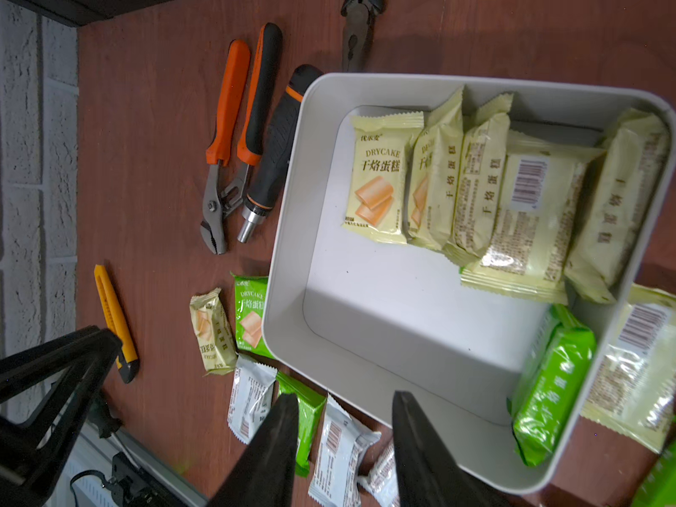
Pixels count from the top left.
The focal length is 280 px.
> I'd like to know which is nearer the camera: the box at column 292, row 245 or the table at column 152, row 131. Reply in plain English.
Pretty sure it's the box.
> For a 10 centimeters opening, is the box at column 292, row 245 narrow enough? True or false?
false
